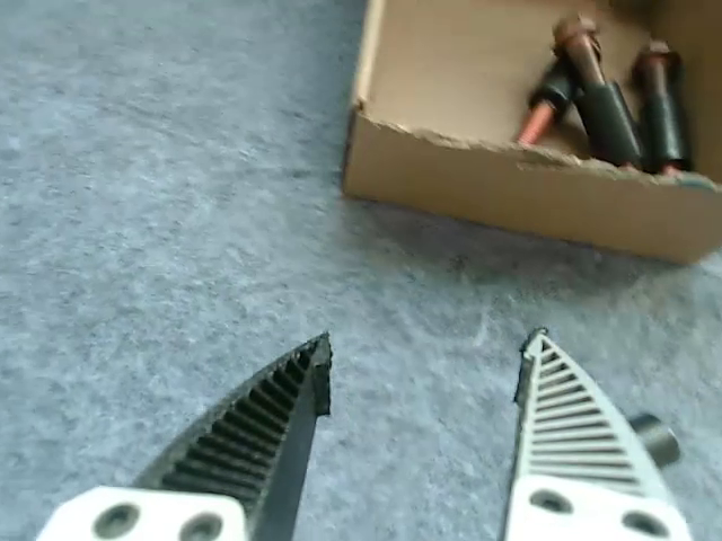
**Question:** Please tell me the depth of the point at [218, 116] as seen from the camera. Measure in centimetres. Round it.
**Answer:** About 21 centimetres.

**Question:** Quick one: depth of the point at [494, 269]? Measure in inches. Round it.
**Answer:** About 8 inches.

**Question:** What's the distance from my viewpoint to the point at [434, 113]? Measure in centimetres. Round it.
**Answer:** About 22 centimetres.

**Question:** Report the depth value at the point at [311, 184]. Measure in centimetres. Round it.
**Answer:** About 20 centimetres.

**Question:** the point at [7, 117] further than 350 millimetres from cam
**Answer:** No.

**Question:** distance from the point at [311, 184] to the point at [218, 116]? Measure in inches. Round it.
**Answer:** About 2 inches.

